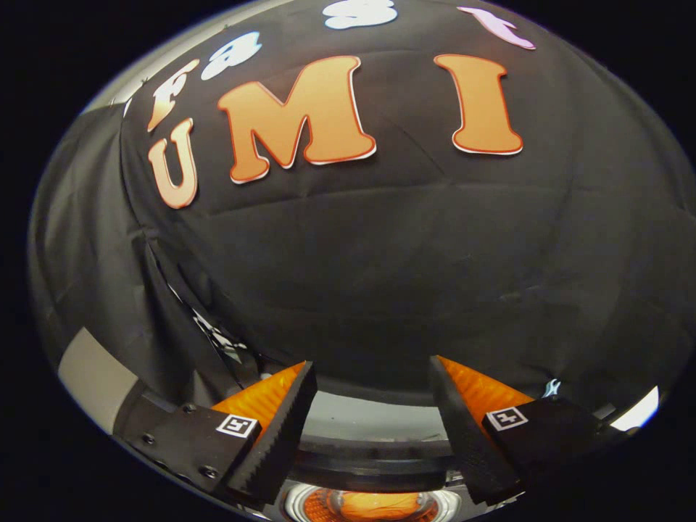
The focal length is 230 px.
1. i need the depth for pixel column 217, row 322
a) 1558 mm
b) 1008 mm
b)
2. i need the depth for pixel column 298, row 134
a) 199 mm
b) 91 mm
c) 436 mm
c)
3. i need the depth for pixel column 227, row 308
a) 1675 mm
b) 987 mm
b)
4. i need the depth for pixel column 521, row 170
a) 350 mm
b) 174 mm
a)
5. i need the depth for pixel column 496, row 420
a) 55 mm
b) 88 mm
a)
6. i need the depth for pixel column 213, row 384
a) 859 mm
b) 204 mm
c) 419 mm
a)
